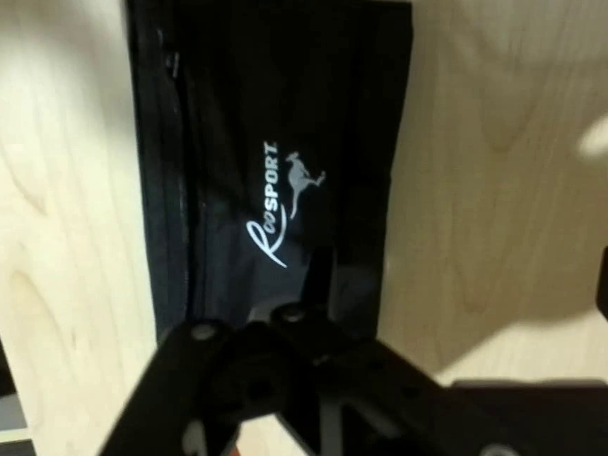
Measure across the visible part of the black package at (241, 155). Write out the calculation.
Actual size ≈ 10.1 cm
Endpoints: (139, 155), (392, 157)
Size in the image = √((392 - 139)² + (157 - 155)²) = 253 px
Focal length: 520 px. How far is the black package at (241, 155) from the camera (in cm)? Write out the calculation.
Depth = focal length × actual size / size in the image = 520 × 10.1 / 253 = 20.8 cm
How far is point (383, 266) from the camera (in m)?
0.25
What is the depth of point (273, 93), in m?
0.20
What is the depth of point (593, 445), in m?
0.08
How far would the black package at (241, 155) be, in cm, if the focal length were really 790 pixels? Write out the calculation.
Depth = focal length × actual size / size in the image = 790 × 10.1 / 253 = 31.5 cm
